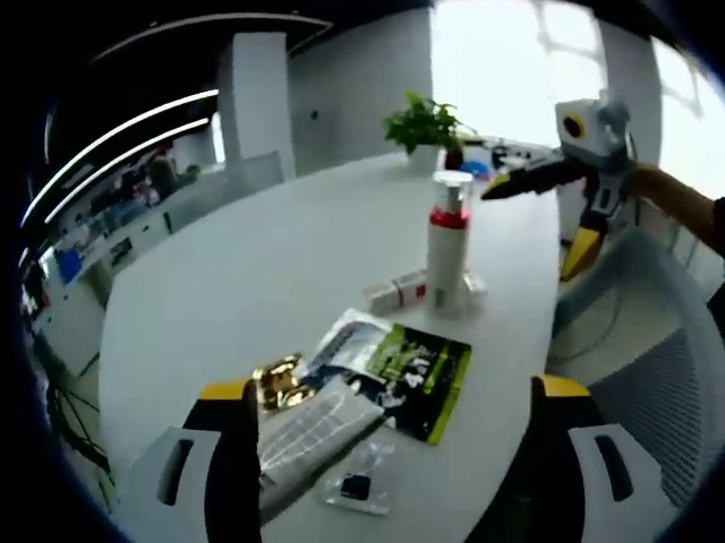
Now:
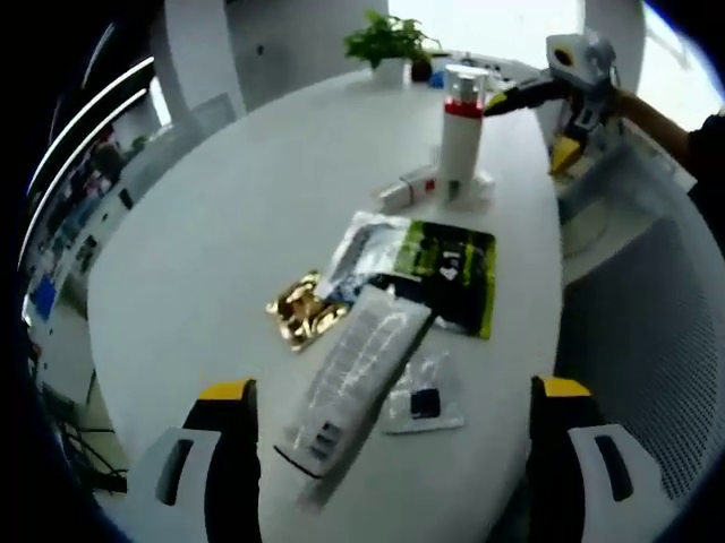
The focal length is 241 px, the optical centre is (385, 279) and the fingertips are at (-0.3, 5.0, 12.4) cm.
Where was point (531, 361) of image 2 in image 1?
[477, 474]
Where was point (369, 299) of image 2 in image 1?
[333, 391]
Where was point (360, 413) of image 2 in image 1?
[297, 477]
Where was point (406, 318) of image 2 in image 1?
[359, 413]
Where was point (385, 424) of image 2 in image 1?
[319, 492]
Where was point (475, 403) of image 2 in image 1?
[406, 499]
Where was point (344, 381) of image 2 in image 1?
[290, 450]
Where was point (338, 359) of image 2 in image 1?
[291, 432]
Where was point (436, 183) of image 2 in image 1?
[427, 290]
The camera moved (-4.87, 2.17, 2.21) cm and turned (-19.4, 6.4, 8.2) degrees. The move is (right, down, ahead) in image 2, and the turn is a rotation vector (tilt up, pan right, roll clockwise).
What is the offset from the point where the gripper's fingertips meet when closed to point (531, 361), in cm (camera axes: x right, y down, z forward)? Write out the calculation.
Match in image 1: (477, 474)
Lens distortion: large, but it has little effect on this depth
Without the rotation = (477, 474) rotated by (19.4, -6.4, -8.2) degrees = (451, 351)
Shift in x = 451 − 531 = -80 px
Pixels from centre = 451 − 385 = 66 px
Depth = (focal length × move right − pixels from centre × move ahead) / shift = (241 × (-4.87) − 66 × 2.21) / (-80) = (-1173.67 − 145.86) / (-80) = -1319.53 / (-80) = 16.5 cm
Right of the camera ≈ 12.1 cm
Down from the camera ≈ 6.9 cm
Offset = (right, down, depth) − fingertips = (12.1, 6.9, 16.5) − (-0.3, 5.0, 12.4) = (12.4, 1.9, 4.1) cm
If I closed now, would that point be between the fingertips? no
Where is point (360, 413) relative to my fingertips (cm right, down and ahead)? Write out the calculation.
Match in image 1: (297, 477)
Lens distortion: too large to triangulate
Depth by eye ≈ 14.2 cm
Right of the camera ≈ -1.7 cm
Down from the camera ≈ 9.0 cm
Offset = (right, down, depth) − fingertips = (-1.7, 9.0, 14.2) − (-0.3, 5.0, 12.4) = (-1.4, 4.0, 1.8) cm
If I closed now, would that point be between the fingertips? no
